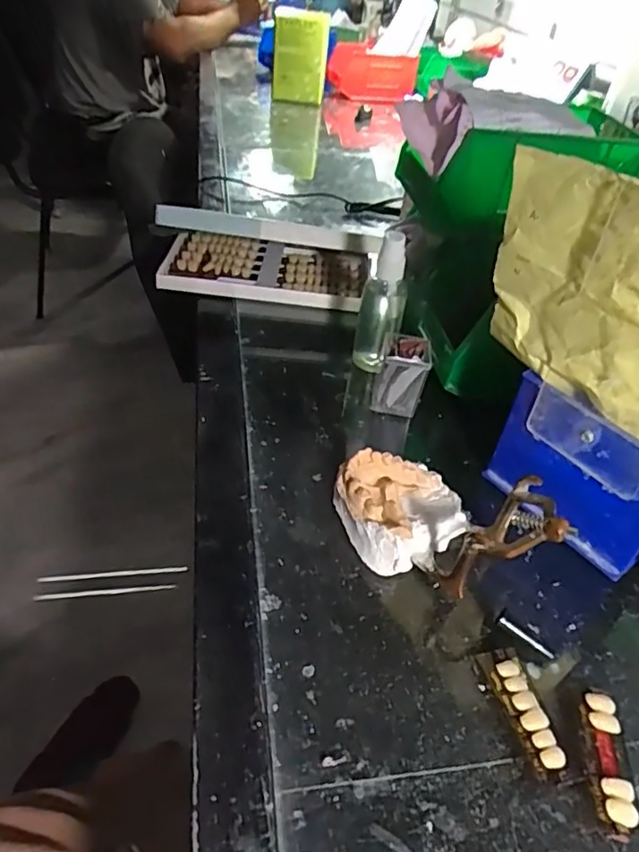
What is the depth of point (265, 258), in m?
0.518
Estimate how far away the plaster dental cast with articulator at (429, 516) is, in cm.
32.2
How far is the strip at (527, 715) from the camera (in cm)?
26.8
